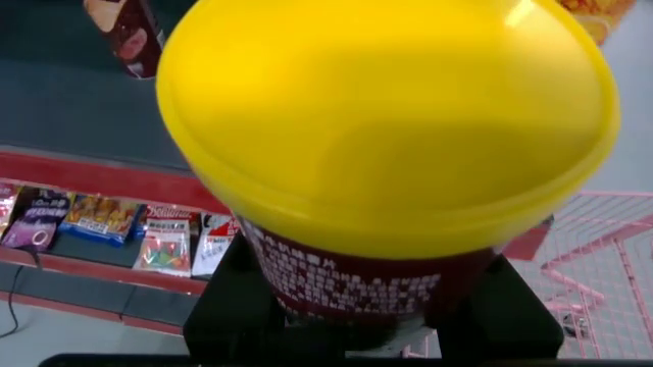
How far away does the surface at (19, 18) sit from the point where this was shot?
512 millimeters
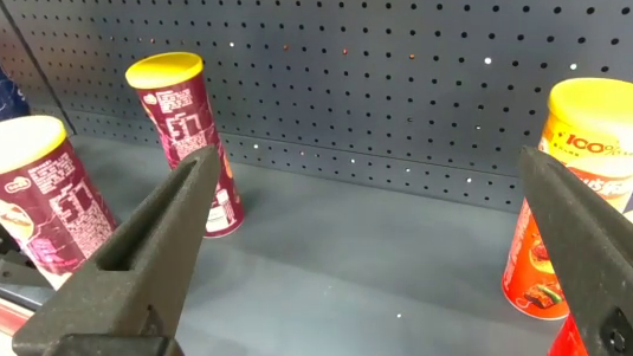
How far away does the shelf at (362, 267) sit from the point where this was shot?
408 millimeters
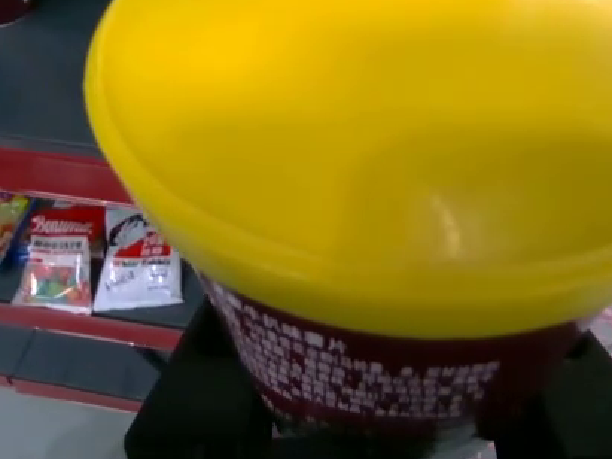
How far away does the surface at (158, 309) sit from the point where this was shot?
756 millimeters
